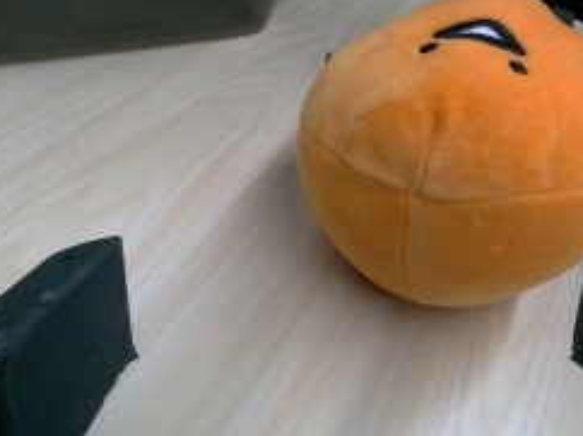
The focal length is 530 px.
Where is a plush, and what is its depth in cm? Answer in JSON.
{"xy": [478, 143], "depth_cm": 14.1}
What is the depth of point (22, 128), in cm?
24.7
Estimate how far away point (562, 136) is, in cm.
14.3
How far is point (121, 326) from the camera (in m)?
0.10
